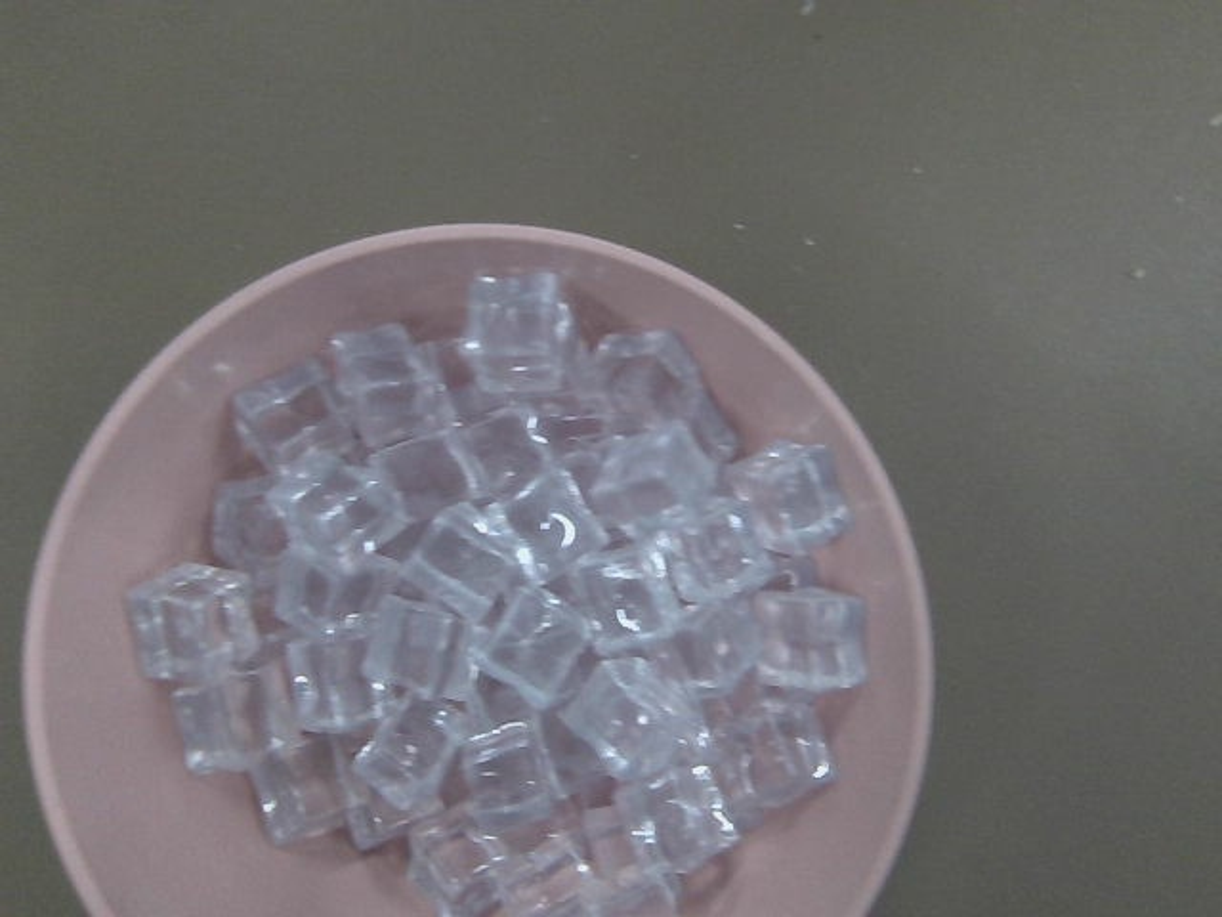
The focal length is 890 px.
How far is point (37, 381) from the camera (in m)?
0.277
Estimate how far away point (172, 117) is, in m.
0.285
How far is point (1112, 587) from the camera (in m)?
0.323
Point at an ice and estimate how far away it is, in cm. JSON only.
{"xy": [193, 625], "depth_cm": 22.2}
